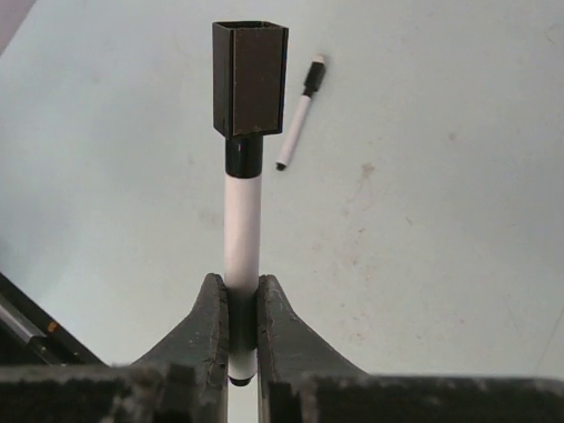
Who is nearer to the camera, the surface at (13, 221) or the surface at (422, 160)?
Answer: the surface at (422, 160)
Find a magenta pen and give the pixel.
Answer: not in this picture
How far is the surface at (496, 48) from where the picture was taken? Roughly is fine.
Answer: roughly 16 inches
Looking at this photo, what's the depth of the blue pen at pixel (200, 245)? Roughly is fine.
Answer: not in view
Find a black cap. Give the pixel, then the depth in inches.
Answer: (250, 79), 4 inches
